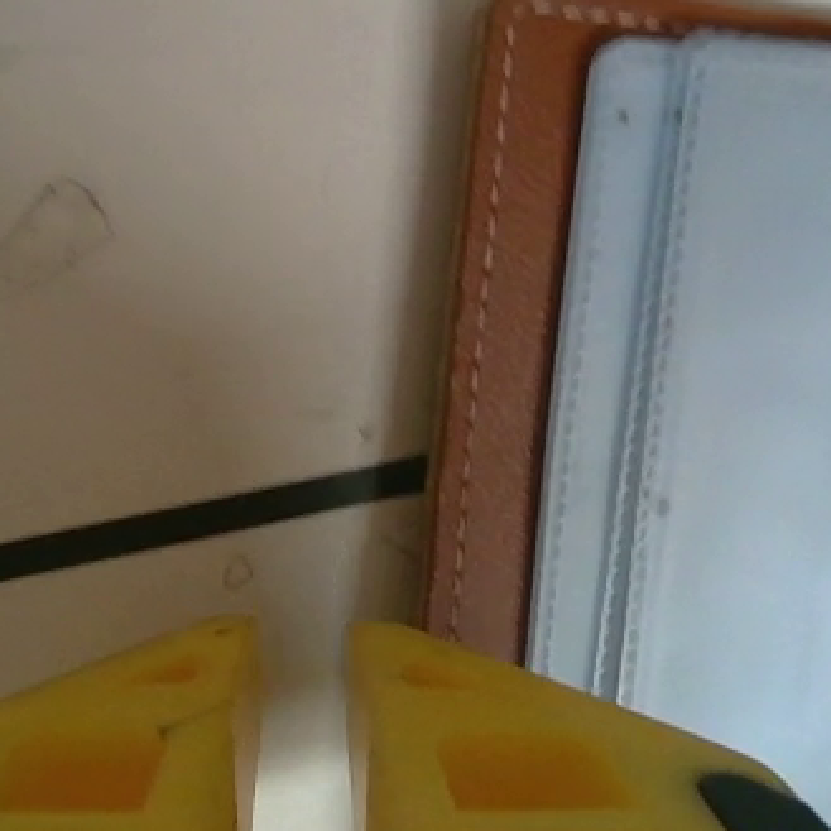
To point right at the brown card holder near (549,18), I need to shift 2cm to the right and 5cm up.
The fingertips would draw even with the brown card holder after a forward move of 3cm.
